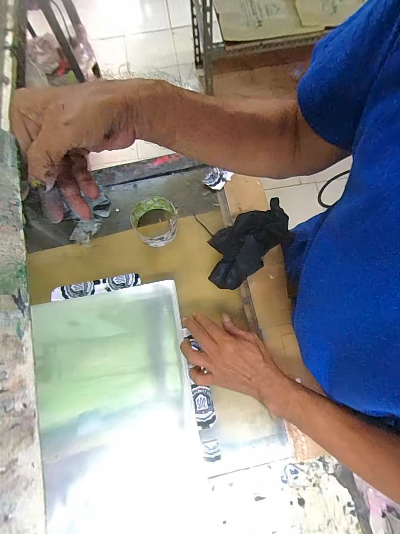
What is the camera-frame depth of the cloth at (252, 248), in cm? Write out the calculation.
Opposite edges: (208, 279), (286, 213)
Physical size parallel to the image plane ≈ 18.1 cm
Size in pixels = √((286 - 208)² + (279 - 213)²) = 102 px
Focal length ≈ 280 px
Distance = focal length × physical size / size in pixels = 280 × 18.1 / 102 = 49.7 cm
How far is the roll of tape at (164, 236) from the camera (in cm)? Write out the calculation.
Opposite edges: (154, 196), (154, 247)
Physical size parallel to the image plane ≈ 9.2 cm
Size in pixels = 247 - 196 = 51 px
Distance = focal length × physical size / size in pixels = 280 × 9.2 / 51 = 50.5 cm
